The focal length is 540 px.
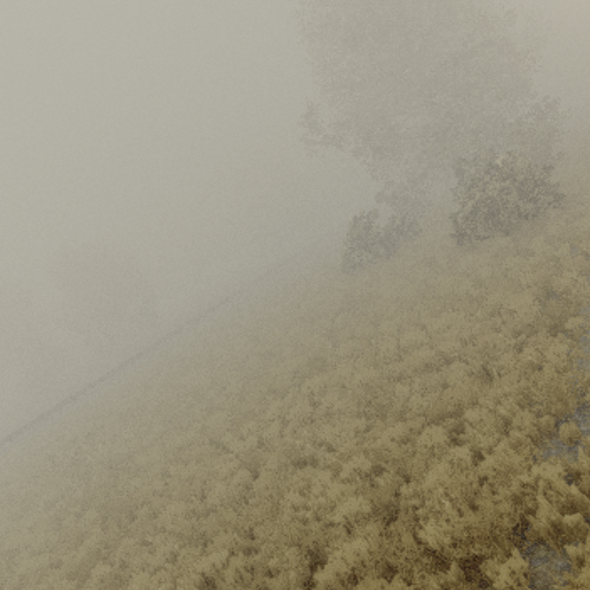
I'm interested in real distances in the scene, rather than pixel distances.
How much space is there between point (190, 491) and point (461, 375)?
661cm

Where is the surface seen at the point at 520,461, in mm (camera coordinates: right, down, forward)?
(2903, 2134, 7417)

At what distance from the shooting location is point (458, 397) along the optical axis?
33.2 feet

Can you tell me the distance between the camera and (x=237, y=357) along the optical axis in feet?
80.3

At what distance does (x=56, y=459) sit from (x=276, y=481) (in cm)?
1491

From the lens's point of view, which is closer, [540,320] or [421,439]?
[421,439]

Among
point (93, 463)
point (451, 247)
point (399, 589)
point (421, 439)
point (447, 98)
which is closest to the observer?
point (399, 589)

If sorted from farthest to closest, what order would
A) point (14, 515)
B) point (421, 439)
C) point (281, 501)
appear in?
1. point (14, 515)
2. point (281, 501)
3. point (421, 439)

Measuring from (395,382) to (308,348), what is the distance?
7.05 metres

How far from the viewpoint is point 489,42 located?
27.9 metres

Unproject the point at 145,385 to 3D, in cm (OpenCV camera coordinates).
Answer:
(-795, 469, 2830)

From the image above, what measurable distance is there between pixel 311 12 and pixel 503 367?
28386 millimetres

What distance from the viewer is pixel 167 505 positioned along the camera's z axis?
491 inches

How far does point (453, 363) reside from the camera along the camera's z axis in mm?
11943

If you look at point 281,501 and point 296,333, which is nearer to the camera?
point 281,501

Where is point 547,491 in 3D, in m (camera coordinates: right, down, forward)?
(2.91, 2.26, 6.68)

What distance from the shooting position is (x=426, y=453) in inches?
348

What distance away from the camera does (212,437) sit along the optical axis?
1580 centimetres

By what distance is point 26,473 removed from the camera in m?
23.8

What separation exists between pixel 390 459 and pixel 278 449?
158 inches

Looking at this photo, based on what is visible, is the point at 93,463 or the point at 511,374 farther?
the point at 93,463
